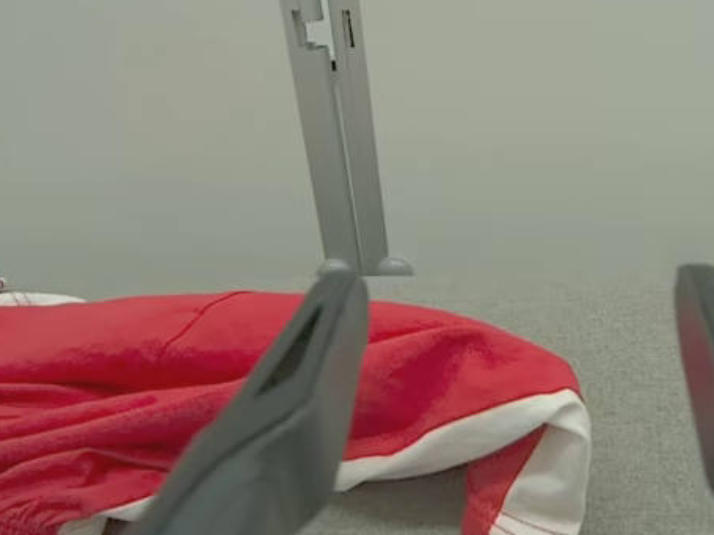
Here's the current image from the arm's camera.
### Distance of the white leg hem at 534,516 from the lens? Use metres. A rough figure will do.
Looks like 0.27 m.

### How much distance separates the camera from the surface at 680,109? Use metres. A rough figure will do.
I'd estimate 0.70 m.

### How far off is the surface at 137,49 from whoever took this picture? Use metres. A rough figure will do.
Maybe 0.82 m.

